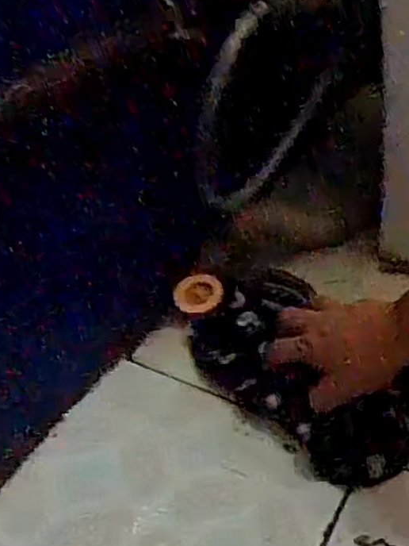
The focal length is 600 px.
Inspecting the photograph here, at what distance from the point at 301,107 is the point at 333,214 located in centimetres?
11.8

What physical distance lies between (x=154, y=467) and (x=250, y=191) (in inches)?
10.66

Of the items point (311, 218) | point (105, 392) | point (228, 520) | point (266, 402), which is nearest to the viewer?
point (228, 520)

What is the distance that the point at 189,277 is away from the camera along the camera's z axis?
0.587 metres

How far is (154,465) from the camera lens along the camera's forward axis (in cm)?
47.6

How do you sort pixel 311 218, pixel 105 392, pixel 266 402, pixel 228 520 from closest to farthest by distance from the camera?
pixel 228 520 < pixel 266 402 < pixel 105 392 < pixel 311 218

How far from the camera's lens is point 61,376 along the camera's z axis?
533 mm

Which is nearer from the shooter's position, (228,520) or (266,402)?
(228,520)

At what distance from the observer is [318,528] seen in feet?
1.357

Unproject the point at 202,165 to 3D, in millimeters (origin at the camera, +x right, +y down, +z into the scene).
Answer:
(-1, -96, 565)

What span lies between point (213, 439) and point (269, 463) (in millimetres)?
53

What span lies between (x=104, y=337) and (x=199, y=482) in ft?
0.551

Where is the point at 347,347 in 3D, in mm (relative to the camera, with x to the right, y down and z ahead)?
(110, 57, 453)

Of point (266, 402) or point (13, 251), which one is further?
point (13, 251)

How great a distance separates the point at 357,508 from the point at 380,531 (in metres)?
0.022

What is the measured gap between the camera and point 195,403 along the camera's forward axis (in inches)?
20.43

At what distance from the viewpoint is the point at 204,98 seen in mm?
516

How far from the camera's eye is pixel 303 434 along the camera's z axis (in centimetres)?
45.3

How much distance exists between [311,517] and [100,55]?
372mm

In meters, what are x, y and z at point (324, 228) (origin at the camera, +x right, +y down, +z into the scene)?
(0.122, -0.044, 0.612)

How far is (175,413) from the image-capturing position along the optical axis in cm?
51.6

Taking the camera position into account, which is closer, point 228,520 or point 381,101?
point 228,520

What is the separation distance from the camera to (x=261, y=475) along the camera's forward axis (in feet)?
1.493
